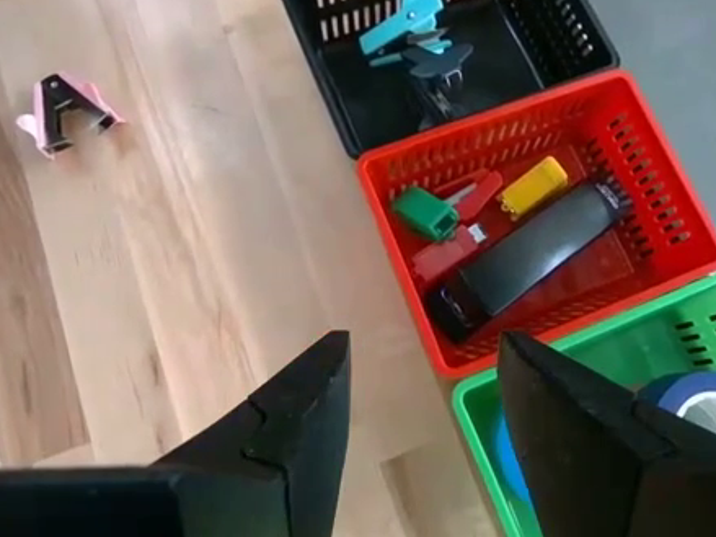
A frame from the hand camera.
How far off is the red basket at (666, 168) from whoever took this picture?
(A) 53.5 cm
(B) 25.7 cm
(B)
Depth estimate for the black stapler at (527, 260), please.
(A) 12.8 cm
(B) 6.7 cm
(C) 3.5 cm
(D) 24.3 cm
(D)
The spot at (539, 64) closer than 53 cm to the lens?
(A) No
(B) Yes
(B)
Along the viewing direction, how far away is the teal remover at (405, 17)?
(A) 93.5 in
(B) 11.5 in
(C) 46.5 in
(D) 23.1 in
(B)
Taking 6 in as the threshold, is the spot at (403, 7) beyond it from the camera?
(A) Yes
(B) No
(A)
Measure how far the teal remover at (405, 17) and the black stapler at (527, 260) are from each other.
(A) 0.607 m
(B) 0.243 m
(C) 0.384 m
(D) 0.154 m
(D)
